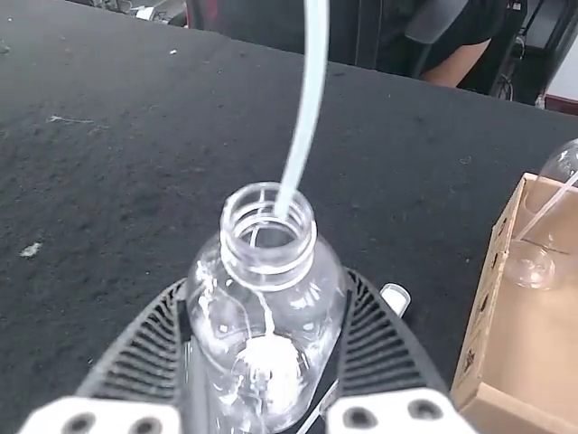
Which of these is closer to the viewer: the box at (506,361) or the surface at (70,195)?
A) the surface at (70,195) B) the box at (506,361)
B
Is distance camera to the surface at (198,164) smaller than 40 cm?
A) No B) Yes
B
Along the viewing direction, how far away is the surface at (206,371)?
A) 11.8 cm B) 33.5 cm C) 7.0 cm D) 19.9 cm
A
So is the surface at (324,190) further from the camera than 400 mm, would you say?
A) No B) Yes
A
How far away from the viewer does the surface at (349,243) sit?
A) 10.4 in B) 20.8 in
A
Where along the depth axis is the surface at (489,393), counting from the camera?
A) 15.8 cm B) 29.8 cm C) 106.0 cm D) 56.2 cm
A
